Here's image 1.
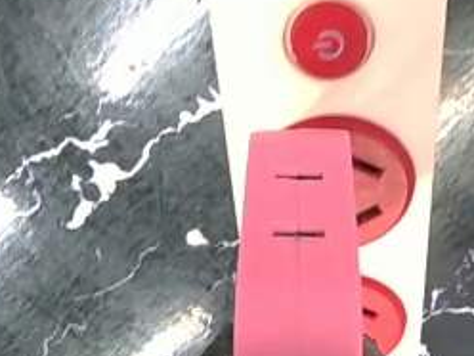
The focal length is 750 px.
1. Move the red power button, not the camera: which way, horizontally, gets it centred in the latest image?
left
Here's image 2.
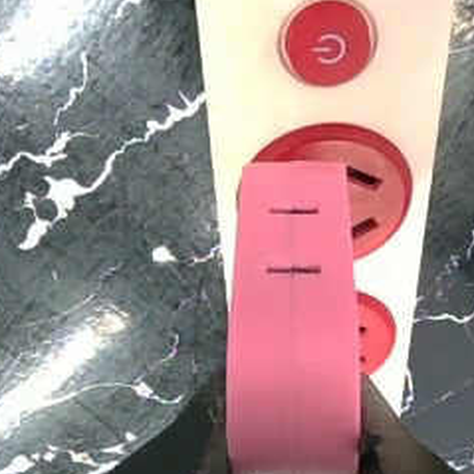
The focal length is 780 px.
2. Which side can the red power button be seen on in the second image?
right
